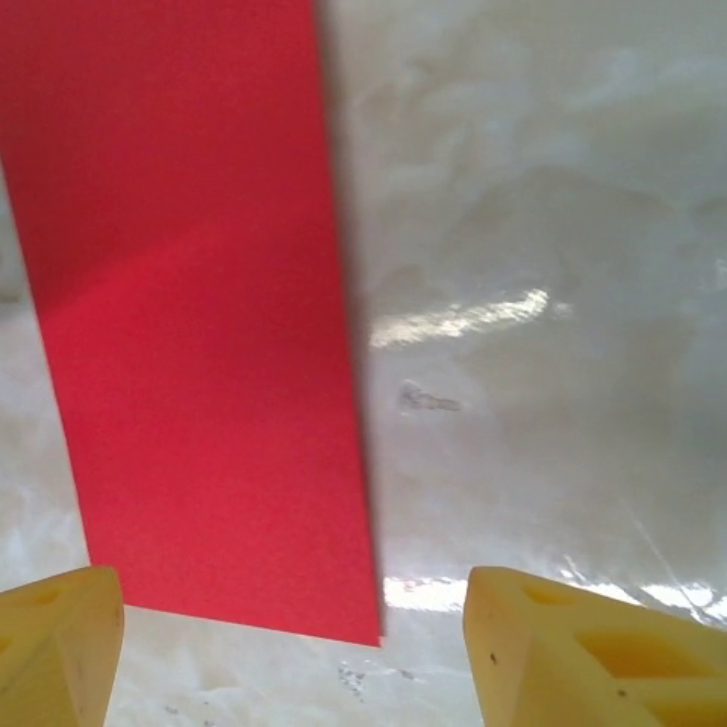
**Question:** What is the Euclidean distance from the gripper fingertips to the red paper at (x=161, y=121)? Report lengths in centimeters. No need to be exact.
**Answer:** 13 centimeters.

